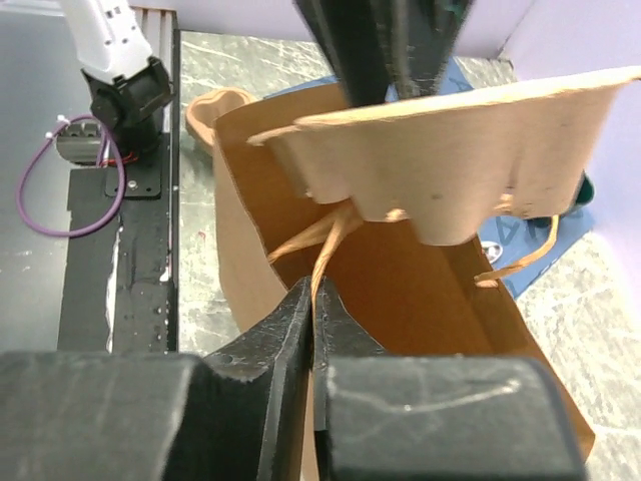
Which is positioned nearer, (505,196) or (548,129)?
(548,129)

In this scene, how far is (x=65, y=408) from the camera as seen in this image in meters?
0.03

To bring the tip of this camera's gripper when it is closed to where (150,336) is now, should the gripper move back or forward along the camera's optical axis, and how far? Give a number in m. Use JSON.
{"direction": "forward", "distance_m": 0.317}

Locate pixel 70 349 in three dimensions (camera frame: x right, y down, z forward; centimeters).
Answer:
(-29.0, 12.5, 43.8)

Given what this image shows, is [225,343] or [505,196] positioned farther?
[225,343]

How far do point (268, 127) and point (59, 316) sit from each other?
0.38 meters

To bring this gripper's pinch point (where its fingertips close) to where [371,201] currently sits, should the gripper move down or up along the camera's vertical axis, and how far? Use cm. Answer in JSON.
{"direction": "up", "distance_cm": 3.1}

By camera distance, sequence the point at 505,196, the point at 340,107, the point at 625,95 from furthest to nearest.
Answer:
the point at 625,95, the point at 340,107, the point at 505,196

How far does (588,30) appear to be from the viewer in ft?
2.34

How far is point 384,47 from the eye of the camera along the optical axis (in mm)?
167

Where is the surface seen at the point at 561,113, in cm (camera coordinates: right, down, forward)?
(6.0, -3.2, 10.0)

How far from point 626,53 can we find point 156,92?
73.8 cm

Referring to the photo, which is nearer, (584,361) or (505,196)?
(505,196)

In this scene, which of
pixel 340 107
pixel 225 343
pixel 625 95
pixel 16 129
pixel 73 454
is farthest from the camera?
pixel 625 95

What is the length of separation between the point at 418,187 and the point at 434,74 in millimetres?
81

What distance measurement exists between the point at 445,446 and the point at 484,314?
24.0 cm

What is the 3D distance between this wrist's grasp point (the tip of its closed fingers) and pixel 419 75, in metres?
0.10

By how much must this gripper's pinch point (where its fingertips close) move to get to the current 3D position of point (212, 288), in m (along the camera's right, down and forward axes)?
(-0.144, 0.046, 0.362)

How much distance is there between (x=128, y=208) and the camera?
1.736 ft

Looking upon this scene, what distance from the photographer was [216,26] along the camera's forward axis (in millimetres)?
738

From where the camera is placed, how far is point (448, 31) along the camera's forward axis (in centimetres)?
17.2

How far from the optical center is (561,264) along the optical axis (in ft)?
2.17

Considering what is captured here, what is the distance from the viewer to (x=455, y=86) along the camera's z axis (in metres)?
0.80

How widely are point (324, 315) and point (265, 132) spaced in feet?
0.56

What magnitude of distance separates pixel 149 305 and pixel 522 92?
1.590 ft

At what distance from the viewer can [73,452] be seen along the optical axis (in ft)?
0.10

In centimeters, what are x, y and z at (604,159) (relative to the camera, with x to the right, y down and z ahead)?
(49.1, -14.0, 69.2)
